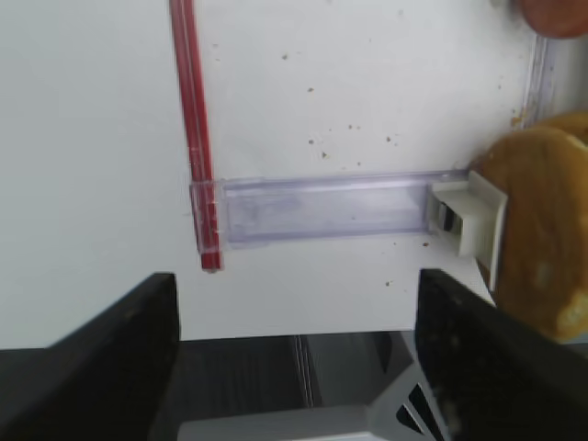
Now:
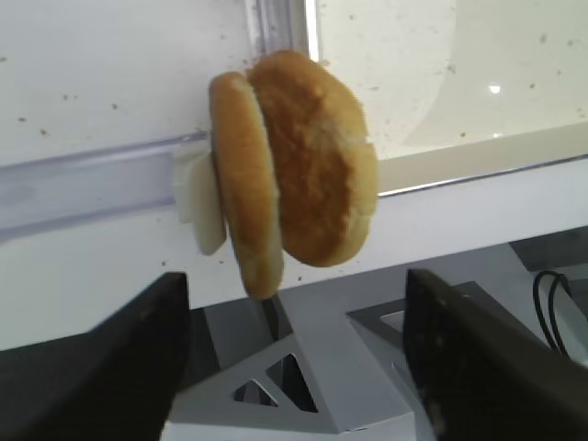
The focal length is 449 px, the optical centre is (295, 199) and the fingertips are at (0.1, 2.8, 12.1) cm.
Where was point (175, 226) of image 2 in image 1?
[408, 252]
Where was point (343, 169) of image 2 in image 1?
out of view
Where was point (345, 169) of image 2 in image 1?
out of view
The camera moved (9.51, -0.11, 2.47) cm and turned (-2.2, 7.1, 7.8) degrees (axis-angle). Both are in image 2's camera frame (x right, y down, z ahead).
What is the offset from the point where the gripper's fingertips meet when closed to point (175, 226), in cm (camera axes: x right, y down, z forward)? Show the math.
Match in image 1: (408, 252)
Lens distortion: small
Without the rotation = (408, 252) rotated by (2.2, -7.1, -7.8) degrees = (355, 222)
Shift in x = 355 - 175 = 180 px
Pixels from centre = 355 - 295 = 60 px
Depth = (focal length · move right - pixels from centre · move ahead) / shift = (449 · 9.51 - 60 · 2.47) / 180 = (4269.99 - 148.2) / 180 = 4121.79 / 180 = 22.9 cm
Right of the camera = (x - centre x) · depth / focal length = (175 - 295) · 22.9 / 449 = -6.1 cm
Down from the camera = (y - centre y) · depth / focal length = (226 - 199) · 22.9 / 449 = 1.4 cm
From the fingertips = (right, down, depth) - fingertips = (-6.1, 1.4, 22.9) - (0.1, 2.8, 12.1) = (-6.2, -1.4, 10.8) cm
Is that point where the fingertips would close? no
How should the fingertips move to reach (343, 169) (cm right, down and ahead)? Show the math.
Match in image 1: out of view, so can't triangulate
Depth ≈ 15.1 cm
Right of the camera = (x - centre x) · depth / focal length = (343 - 295) · 15.1 / 449 = 1.6 cm
Down from the camera = (y - centre y) · depth / focal length = (169 - 199) · 15.1 / 449 = -1.0 cm
From the fingertips = (right, down, depth) - fingertips = (1.6, -1.0, 15.1) - (0.1, 2.8, 12.1) = (1.5, -3.8, 3.0) cm
Is that point where the fingertips would close? no
